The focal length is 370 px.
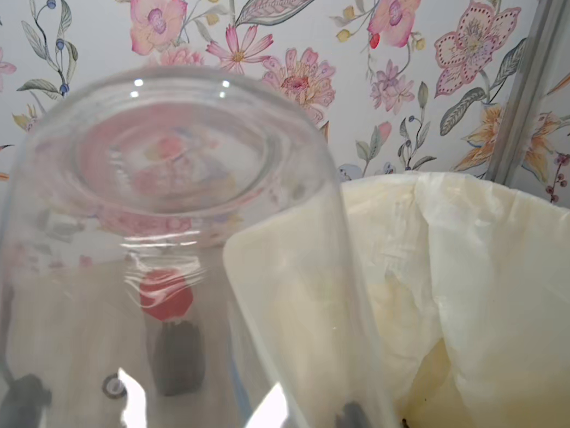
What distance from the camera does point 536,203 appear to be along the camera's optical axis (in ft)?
1.094

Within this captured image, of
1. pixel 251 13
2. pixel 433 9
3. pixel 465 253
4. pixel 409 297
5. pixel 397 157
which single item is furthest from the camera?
pixel 397 157

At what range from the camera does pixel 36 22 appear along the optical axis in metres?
0.444

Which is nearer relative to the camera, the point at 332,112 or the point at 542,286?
the point at 542,286

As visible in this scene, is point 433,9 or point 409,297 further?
point 433,9

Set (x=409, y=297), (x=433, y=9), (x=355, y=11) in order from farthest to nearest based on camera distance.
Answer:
(x=433, y=9)
(x=355, y=11)
(x=409, y=297)

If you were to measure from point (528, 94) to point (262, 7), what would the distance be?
22.84 inches

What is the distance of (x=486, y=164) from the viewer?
0.957 metres

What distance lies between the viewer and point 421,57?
75.2 centimetres

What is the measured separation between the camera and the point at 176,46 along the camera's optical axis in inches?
21.46

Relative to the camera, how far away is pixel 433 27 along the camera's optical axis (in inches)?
28.91

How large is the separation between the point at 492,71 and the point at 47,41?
2.645 ft

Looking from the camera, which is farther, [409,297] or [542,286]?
[409,297]

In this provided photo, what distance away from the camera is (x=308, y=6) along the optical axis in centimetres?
61.5

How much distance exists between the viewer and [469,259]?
362 millimetres

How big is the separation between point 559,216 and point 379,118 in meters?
0.483

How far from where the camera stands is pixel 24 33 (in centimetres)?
44.2

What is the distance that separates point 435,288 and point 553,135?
64.7 cm

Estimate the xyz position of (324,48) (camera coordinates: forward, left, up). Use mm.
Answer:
(657, -55, 258)

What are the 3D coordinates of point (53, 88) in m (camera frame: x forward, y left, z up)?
(0.486, 0.346, 0.178)

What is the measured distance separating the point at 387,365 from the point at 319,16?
492 mm

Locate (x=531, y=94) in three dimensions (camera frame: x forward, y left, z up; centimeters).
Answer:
(87.5, -45.7, 21.8)

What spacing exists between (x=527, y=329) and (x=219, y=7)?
1.679ft
